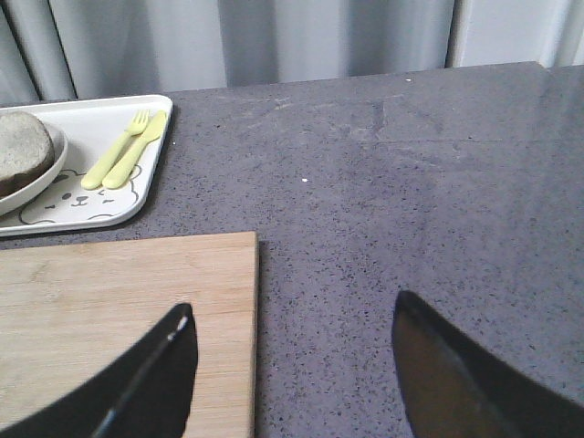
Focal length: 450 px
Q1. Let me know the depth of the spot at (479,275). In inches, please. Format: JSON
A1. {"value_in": 13.9}

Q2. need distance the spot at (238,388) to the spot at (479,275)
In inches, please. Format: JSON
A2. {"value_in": 8.0}

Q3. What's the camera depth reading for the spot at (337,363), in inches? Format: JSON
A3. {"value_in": 11.8}

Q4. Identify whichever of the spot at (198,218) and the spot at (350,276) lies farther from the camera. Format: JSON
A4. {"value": "spot at (198,218)"}

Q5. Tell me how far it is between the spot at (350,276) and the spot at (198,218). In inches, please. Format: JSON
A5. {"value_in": 6.3}

